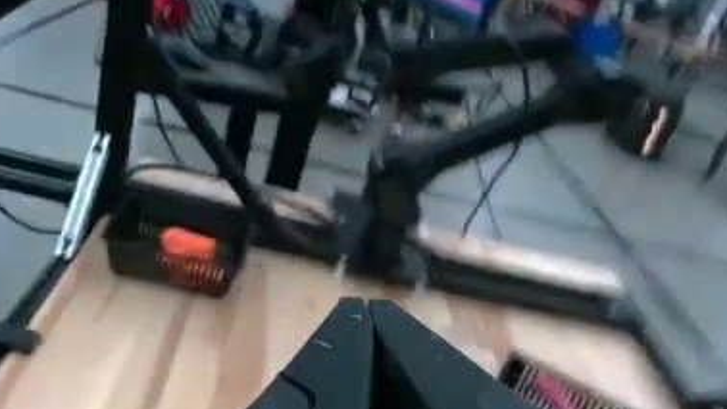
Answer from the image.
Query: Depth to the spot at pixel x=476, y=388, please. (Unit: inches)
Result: ~2.9 in
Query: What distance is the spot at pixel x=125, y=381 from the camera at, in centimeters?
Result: ~54.1 cm
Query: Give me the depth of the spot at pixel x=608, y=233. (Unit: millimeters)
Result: ~3636 mm
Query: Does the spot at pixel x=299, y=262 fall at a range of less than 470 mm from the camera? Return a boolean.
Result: false
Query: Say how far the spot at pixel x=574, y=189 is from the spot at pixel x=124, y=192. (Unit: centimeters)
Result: ~372.3 cm
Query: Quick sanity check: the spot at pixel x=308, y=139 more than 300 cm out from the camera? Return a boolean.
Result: false
